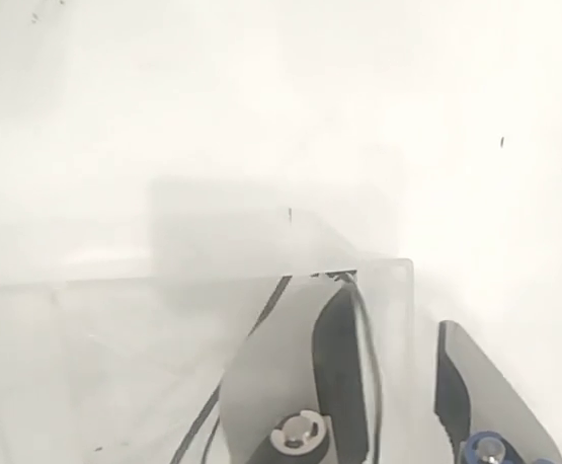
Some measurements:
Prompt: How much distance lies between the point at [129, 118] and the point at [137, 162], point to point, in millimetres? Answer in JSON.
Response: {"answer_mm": 12}

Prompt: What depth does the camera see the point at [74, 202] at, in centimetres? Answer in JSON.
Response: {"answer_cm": 14.9}

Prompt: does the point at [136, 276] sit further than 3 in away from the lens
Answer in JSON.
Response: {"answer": true}

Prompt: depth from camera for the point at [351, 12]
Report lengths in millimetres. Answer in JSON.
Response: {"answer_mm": 158}

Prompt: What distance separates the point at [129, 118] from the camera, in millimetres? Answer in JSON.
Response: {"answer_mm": 151}

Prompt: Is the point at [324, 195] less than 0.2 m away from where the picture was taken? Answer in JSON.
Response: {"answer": true}

